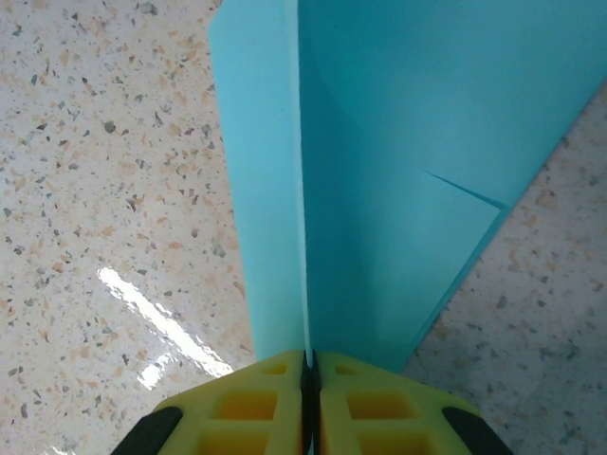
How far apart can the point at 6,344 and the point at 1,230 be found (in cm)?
3.4

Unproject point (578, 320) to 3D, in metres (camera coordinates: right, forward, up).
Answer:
(0.065, 0.087, -0.021)

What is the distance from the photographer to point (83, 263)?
4.24 inches

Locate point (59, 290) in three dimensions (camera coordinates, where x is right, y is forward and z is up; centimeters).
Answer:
(-7.2, 10.8, -1.7)

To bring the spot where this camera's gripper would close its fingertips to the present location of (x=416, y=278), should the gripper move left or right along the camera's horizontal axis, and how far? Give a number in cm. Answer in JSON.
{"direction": "right", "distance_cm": 2.6}

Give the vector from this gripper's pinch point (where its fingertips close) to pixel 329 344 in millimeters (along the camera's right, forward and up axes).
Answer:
(5, 2, 5)

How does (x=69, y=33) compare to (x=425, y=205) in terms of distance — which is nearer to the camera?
(x=425, y=205)

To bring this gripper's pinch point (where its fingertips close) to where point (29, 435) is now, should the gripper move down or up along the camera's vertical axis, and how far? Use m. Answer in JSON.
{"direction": "down", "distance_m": 0.025}

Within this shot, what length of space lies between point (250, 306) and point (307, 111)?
0.178ft

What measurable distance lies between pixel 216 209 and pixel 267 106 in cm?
3.1

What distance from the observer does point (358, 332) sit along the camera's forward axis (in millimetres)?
94

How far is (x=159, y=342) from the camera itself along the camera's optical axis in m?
0.103

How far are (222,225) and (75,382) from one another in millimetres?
63

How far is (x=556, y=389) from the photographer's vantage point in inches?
3.42

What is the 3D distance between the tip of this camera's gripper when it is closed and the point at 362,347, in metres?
0.014

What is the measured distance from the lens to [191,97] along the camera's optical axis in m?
0.105

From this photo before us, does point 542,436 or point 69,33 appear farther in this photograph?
point 69,33

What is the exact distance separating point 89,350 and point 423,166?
0.106 meters

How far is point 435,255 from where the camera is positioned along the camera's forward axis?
0.092 m

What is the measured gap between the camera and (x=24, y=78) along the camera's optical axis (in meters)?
0.114

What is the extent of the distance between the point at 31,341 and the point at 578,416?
147 millimetres

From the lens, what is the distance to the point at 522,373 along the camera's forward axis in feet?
0.289

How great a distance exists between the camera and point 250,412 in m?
0.071

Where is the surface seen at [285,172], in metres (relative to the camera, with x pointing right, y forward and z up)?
(-0.005, 0.100, 0.016)
